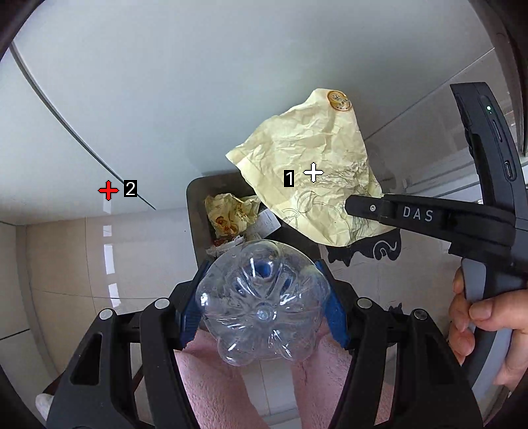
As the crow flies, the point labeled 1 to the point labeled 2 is 38.0 cm.
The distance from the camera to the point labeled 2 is 31.3 cm.
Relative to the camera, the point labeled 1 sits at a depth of 15.9 cm.
